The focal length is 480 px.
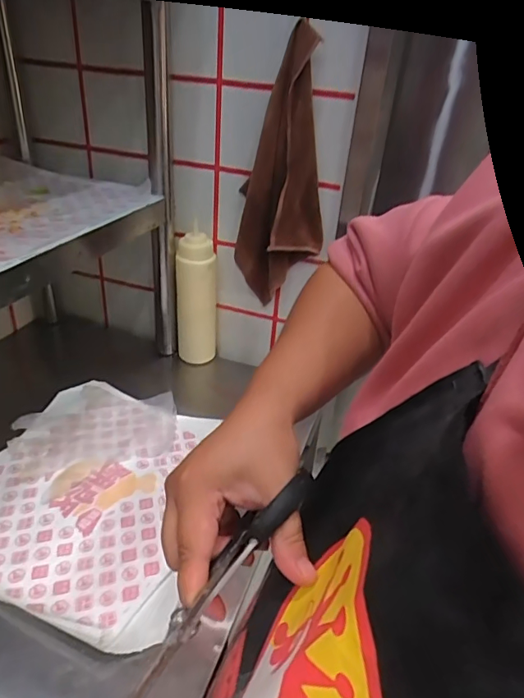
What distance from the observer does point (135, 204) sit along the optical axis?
2.271ft

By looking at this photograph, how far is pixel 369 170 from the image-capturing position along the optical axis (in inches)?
26.62

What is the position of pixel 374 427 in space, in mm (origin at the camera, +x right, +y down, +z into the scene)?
(67, 47, 287)

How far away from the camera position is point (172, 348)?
0.89 meters

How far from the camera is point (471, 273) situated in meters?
0.27

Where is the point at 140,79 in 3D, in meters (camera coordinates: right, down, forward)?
(-0.180, -0.399, 0.710)

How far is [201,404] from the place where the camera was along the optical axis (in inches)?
33.73

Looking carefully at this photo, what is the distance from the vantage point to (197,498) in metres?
0.26

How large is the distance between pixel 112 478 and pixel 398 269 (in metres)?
0.47

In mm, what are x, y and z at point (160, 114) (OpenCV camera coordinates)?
(-142, -328, 673)

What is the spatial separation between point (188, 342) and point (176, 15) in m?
0.49

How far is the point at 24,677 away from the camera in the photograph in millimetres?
438

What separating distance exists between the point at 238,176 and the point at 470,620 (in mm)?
715

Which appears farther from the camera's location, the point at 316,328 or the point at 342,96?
the point at 342,96

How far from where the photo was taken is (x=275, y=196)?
714 mm

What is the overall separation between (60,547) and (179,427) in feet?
0.75

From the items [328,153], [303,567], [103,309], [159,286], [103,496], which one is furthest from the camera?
[103,309]

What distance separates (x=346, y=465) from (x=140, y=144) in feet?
2.41

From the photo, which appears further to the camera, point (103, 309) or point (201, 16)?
point (103, 309)

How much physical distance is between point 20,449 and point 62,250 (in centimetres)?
27.8

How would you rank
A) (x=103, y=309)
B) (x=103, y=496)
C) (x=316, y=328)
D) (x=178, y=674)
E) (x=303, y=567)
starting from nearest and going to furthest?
(x=303, y=567)
(x=316, y=328)
(x=178, y=674)
(x=103, y=496)
(x=103, y=309)

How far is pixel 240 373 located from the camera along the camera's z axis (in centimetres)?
88.1

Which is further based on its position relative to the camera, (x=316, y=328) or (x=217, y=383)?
(x=217, y=383)
